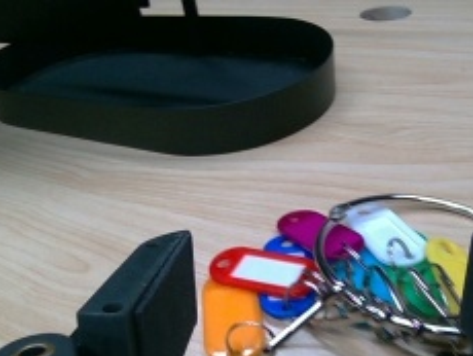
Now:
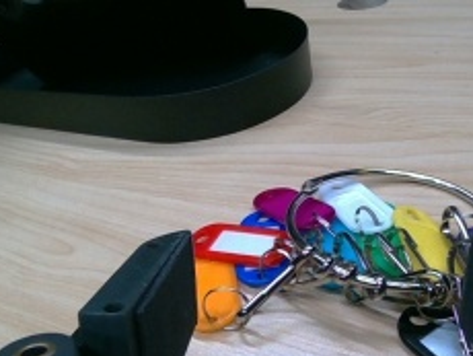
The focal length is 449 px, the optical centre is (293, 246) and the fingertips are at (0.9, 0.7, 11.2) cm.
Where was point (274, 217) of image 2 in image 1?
[300, 243]
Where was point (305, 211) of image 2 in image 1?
[333, 239]
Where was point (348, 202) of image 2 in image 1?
[376, 230]
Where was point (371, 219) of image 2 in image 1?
[403, 251]
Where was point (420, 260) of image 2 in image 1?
[457, 301]
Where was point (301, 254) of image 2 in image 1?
[332, 289]
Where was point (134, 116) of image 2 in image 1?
[154, 127]
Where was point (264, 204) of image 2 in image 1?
[288, 228]
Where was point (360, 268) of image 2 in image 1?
[395, 308]
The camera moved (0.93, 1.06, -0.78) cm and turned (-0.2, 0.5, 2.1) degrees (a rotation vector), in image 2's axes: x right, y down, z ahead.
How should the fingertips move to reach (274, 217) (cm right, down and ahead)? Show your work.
Match in image 1: (300, 243)
Lens distortion: small
Without the rotation = (300, 243) rotated by (0.2, -0.5, -2.1) degrees = (296, 241)
Disparity in y = 241 − 217 = 24 px
Pixels from centre = 241 − 246 = -5 px
Depth = (focal length × move down − pixels from centre × move ahead) / disparity = (449 × 1.06 − (-5) × (-0.78)) / 24 = (475.94 − 3.9) / 24 = 472.04 / 24 = 19.7 cm
Right of the camera = (x − centre x) × depth / focal length = (274 − 293) × 19.7 / 449 = -0.8 cm
Down from the camera = (y − centre y) × depth / focal length = (217 − 246) × 19.7 / 449 = -1.3 cm
Offset = (right, down, depth) − fingertips = (-0.8, -1.3, 19.7) − (0.9, 0.7, 11.2) = (-1.7, -2.0, 8.5) cm
Is that point where the fingertips would close? no
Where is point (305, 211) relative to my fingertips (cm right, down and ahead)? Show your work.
Match in image 1: (333, 239)
Lens distortion: small
Without the rotation = (333, 239) rotated by (0.2, -0.5, -2.1) degrees = (329, 236)
Disparity in y = 236 − 211 = 25 px
Pixels from centre = 236 − 246 = -10 px
Depth = (focal length × move down − pixels from centre × move ahead) / disparity = (449 × 1.06 − (-10) × (-0.78)) / 25 = (475.94 − 7.8) / 25 = 468.14 / 25 = 18.7 cm
Right of the camera = (x − centre x) × depth / focal length = (305 − 293) × 18.7 / 449 = 0.5 cm
Down from the camera = (y − centre y) × depth / focal length = (211 − 246) × 18.7 / 449 = -1.5 cm
Offset = (right, down, depth) − fingertips = (0.5, -1.5, 18.7) − (0.9, 0.7, 11.2) = (-0.4, -2.2, 7.5) cm
Is that point where the fingertips would close? no
